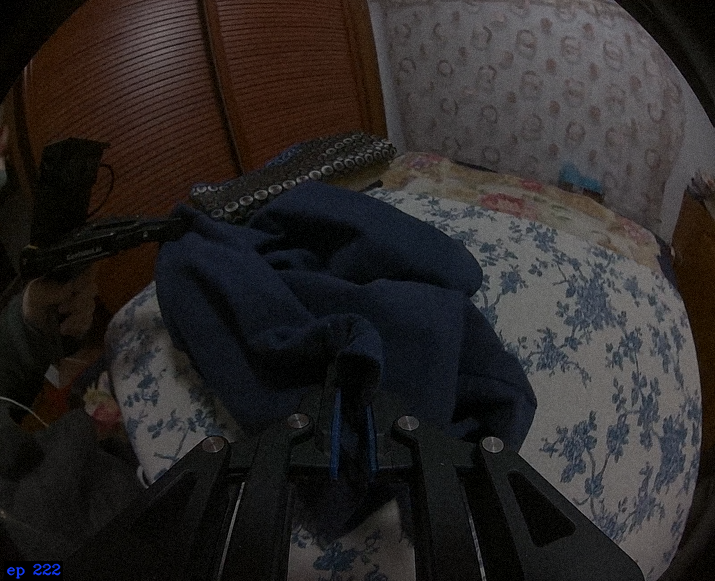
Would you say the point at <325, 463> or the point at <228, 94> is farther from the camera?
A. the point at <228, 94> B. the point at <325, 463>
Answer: A
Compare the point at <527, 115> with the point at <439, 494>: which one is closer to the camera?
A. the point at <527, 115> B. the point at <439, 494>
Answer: B
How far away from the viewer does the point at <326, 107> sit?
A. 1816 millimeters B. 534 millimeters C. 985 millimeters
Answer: C
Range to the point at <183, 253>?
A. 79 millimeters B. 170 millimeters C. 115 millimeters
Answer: B
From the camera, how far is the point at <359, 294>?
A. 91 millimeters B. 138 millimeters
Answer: B
